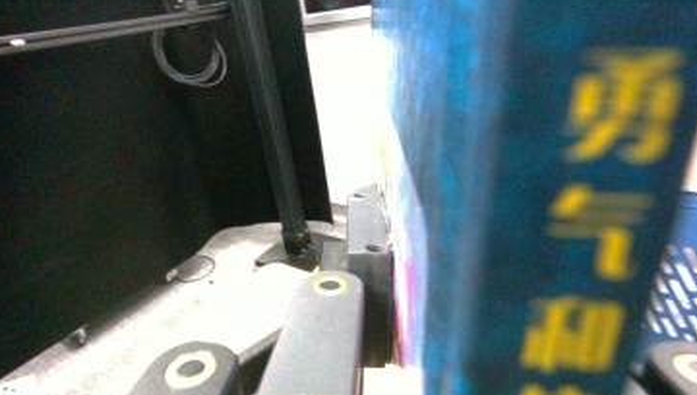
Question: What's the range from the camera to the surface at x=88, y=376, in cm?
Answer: 141.9 cm

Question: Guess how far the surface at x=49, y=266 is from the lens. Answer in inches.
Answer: 53.1 in

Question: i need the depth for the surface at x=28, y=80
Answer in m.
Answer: 1.201 m

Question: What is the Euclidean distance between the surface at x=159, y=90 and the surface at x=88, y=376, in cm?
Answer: 100.1 cm

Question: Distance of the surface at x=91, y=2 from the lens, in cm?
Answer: 126.1 cm

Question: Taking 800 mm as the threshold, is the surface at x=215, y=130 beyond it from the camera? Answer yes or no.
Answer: yes

